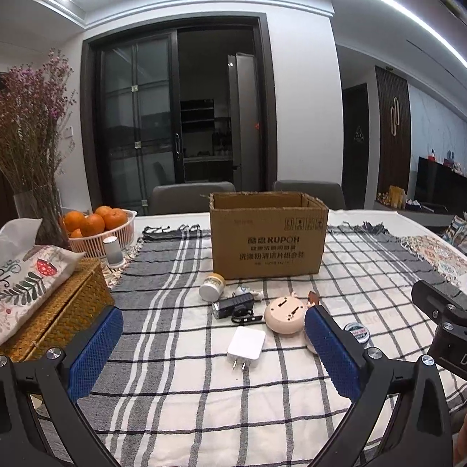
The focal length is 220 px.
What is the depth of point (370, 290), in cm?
37.6
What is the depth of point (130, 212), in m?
0.704
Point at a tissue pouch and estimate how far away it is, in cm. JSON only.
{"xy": [37, 305], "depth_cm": 22.4}
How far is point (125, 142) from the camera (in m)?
1.592
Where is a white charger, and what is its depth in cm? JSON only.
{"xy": [247, 344], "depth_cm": 27.7}
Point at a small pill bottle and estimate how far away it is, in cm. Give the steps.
Position in the image: (212, 286)
Edges: (203, 300), (221, 276)
Span in pixels = √((221 − 203)² + (300 − 276)²) = 30 px
Real span ≈ 5.4 cm
Depth = focal length × real span ÷ span in pixels = 220 × 5.4 ÷ 30 = 39.6 cm
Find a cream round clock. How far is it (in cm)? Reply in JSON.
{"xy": [285, 315], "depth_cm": 30.7}
